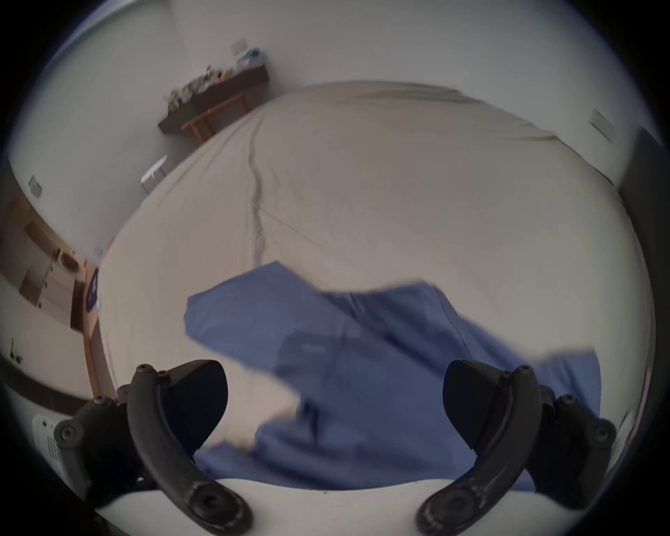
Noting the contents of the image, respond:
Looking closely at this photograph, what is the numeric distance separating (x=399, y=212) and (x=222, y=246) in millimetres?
272

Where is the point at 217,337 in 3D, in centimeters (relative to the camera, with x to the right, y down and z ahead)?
(-14.3, 8.5, 20.5)

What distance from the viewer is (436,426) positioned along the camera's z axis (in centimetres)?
12.9

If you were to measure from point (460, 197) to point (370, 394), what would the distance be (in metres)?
0.295

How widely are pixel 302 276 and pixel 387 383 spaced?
0.486 ft

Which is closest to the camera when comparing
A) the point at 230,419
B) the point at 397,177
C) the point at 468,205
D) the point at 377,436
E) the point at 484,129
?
the point at 377,436

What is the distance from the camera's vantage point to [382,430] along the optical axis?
13.7cm

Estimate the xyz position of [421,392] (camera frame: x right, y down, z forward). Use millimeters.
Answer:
(80, 115, 149)

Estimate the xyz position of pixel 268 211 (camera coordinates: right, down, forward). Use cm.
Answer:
(-10.8, -9.3, 30.3)

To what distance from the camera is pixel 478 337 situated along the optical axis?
162 millimetres

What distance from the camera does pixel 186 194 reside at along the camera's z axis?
426 millimetres

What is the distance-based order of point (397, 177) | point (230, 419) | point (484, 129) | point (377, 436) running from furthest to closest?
point (484, 129)
point (397, 177)
point (230, 419)
point (377, 436)

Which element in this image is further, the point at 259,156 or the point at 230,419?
the point at 259,156

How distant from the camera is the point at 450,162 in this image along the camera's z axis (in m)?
0.306

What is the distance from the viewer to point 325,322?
198 mm

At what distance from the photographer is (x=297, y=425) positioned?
0.488 feet

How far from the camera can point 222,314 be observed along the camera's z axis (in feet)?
0.721

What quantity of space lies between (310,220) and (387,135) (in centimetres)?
30.9

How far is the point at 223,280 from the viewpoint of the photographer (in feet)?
0.814

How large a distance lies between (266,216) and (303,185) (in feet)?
0.283

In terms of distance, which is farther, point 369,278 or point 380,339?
point 369,278

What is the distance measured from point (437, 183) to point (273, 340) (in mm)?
329

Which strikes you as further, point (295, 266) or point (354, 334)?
point (295, 266)
